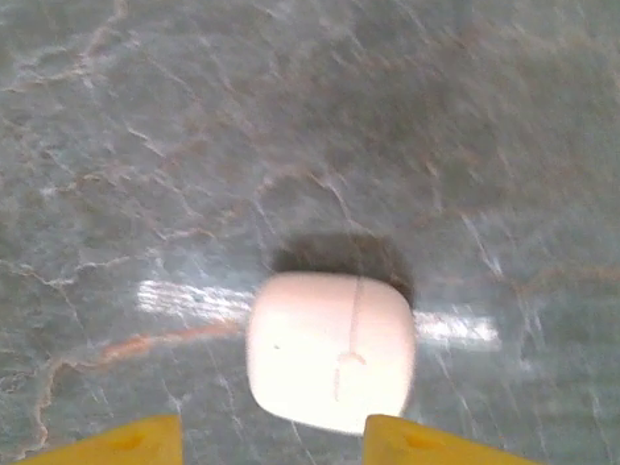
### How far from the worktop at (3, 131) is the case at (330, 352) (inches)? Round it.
5

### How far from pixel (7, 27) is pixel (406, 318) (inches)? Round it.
5

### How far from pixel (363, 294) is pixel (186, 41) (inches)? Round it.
3

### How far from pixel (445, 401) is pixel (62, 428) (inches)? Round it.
6

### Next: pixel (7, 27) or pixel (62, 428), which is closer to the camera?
pixel (7, 27)

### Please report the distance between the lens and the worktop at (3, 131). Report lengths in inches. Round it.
6

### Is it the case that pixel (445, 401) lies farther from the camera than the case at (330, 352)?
yes

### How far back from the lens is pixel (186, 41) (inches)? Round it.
5

